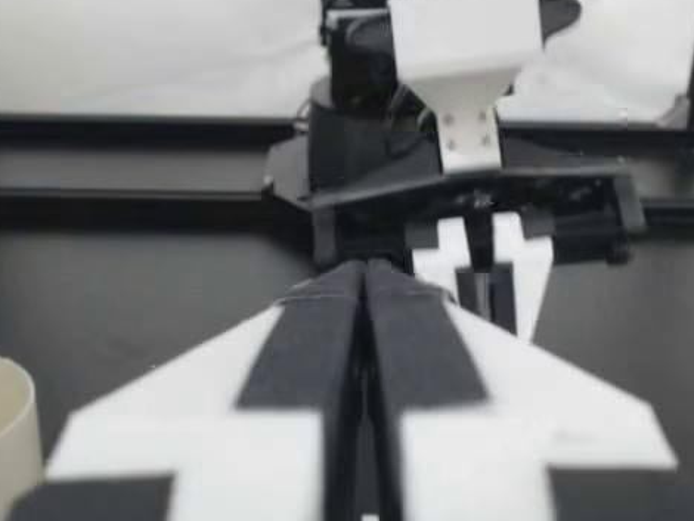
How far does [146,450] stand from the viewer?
0.209ft

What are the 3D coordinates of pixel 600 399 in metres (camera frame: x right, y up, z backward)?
(0.019, -0.011, -0.072)

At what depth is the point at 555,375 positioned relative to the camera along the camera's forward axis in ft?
0.253

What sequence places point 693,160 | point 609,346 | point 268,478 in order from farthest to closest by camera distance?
1. point 693,160
2. point 609,346
3. point 268,478

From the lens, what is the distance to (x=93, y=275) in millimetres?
669

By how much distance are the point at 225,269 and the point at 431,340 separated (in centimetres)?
59.8

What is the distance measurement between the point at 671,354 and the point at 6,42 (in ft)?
2.083

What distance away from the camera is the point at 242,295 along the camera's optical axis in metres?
0.650

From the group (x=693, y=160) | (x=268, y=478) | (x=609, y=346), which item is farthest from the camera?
(x=693, y=160)

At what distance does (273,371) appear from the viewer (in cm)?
7.8

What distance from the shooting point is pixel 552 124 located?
85.2cm

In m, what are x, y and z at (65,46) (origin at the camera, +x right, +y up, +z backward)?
(-0.261, 0.199, -0.879)

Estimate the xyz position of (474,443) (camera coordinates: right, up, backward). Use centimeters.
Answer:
(0.9, -1.2, -6.4)

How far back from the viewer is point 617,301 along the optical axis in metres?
0.647

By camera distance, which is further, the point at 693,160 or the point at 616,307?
the point at 693,160

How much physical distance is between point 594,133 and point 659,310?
0.842ft

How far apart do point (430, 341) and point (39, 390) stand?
52.0cm

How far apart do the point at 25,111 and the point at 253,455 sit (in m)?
0.896

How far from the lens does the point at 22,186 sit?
0.754 m

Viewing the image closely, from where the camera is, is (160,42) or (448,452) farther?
(160,42)

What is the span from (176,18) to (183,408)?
2.861 ft

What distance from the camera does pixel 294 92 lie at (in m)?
0.962

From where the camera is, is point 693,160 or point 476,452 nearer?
point 476,452
